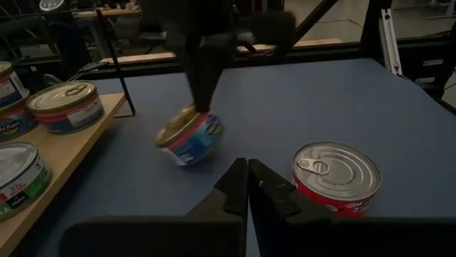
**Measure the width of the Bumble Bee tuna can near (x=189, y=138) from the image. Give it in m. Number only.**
0.069

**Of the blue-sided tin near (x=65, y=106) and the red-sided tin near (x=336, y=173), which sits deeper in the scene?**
blue-sided tin

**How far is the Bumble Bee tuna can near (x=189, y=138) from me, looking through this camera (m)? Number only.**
0.264

